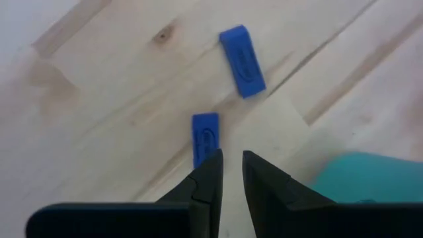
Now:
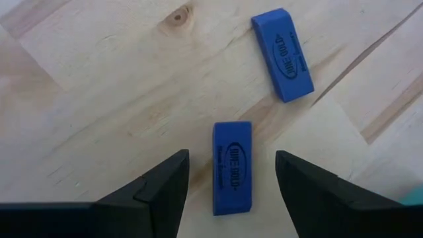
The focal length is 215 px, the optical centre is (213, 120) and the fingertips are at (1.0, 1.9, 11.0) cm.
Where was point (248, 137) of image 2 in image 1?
[216, 124]
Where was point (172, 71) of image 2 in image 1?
[160, 77]
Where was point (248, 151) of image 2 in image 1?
[216, 134]
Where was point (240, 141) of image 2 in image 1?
[211, 127]
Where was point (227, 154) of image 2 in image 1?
[201, 136]
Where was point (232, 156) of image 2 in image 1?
[205, 137]
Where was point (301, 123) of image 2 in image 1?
[257, 112]
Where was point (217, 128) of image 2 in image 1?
[194, 119]
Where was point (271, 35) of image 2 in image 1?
[233, 48]
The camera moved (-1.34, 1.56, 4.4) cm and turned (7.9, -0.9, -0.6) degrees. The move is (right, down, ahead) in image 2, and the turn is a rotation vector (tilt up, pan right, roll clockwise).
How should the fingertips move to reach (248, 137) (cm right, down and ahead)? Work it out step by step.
Match in image 1: (216, 124)
Lens distortion: small
Corrected for the turn = (216, 124) rotated by (-7.9, 0.9, 0.6) degrees = (219, 154)
Parallax in x = 219 - 248 = -29 px
Pixels from centre = 219 - 213 = 6 px
Depth = (focal length × move right - pixels from centre × move ahead) / parallax = (215 × (-1.34) - 6 × 4.4) / (-29) = (-288.1 - 26.4) / (-29) = -314.5 / (-29) = 10.8 cm
Right of the camera = (x - centre x) × depth / focal length = (248 - 213) × 10.8 / 215 = 1.8 cm
Down from the camera = (y - centre y) × depth / focal length = (137 - 120) × 10.8 / 215 = 0.9 cm
Offset = (right, down, depth) - fingertips = (1.8, 0.9, 10.8) - (1.0, 1.9, 11.0) = (0.8, -1.0, -0.2) cm
Between the fingers? maybe
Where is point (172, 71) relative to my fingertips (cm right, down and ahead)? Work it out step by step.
Match in image 1: (160, 77)
Lens distortion: small
Corrected for the turn = (160, 77) rotated by (-7.9, 0.9, 0.6) degrees = (165, 107)
Parallax in y = 107 - 71 = 36 px
Pixels from centre = 107 - 120 = -13 px
Depth = (focal length × move down - pixels from centre × move ahead) / parallax = (215 × 1.56 - (-13) × 4.4) / 36 = (335.4 - (-57.2)) / 36 = 392.6 / 36 = 10.9 cm
Right of the camera = (x - centre x) × depth / focal length = (172 - 213) × 10.9 / 215 = -2.1 cm
Down from the camera = (y - centre y) × depth / focal length = (71 - 120) × 10.9 / 215 = -2.5 cm
Offset = (right, down, depth) - fingertips = (-2.1, -2.5, 10.9) - (1.0, 1.9, 11.0) = (-3.1, -4.4, -0.1) cm
Between the fingers? no
